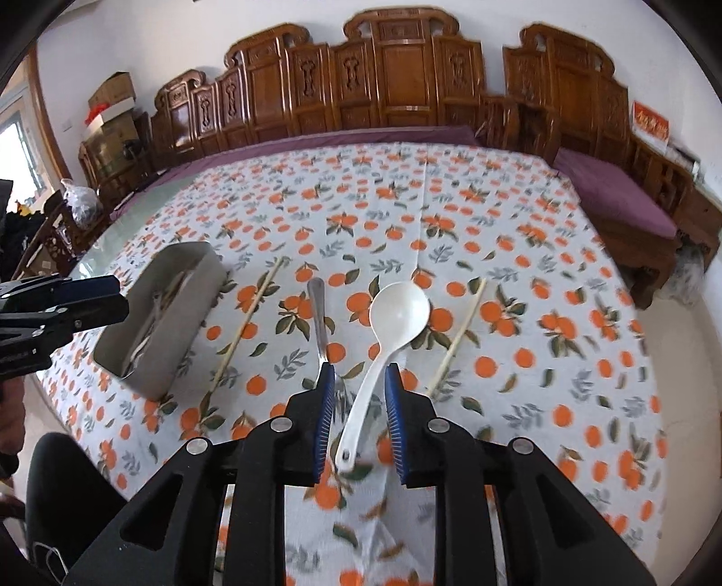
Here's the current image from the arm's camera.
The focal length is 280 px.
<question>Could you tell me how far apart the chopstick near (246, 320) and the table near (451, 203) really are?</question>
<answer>33.8 cm</answer>
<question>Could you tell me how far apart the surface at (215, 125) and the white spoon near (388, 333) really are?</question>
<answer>172.6 cm</answer>
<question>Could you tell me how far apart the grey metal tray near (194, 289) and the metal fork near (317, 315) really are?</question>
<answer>15.3 cm</answer>
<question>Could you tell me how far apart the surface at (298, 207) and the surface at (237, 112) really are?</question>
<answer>130.9 cm</answer>
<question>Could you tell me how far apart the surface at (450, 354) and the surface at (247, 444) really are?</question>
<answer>20.6 cm</answer>
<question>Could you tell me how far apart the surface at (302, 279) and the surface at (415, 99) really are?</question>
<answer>114.6 cm</answer>
